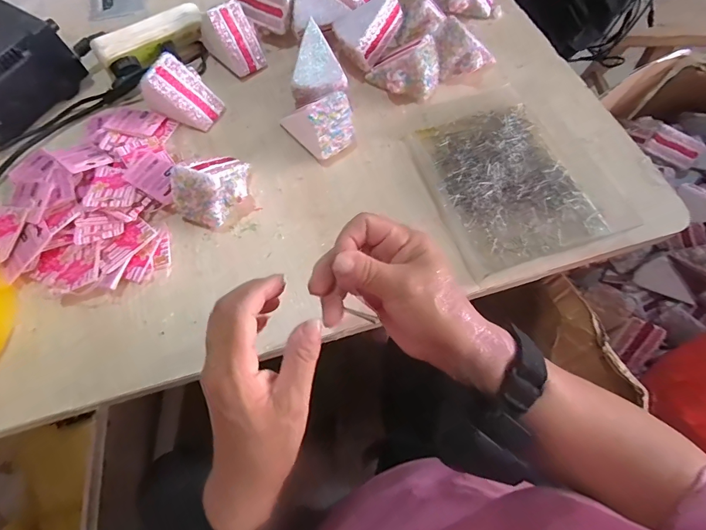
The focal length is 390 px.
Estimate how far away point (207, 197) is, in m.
0.381
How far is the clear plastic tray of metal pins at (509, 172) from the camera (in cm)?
43.7
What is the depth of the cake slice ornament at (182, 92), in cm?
47.3
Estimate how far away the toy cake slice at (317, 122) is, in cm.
45.3
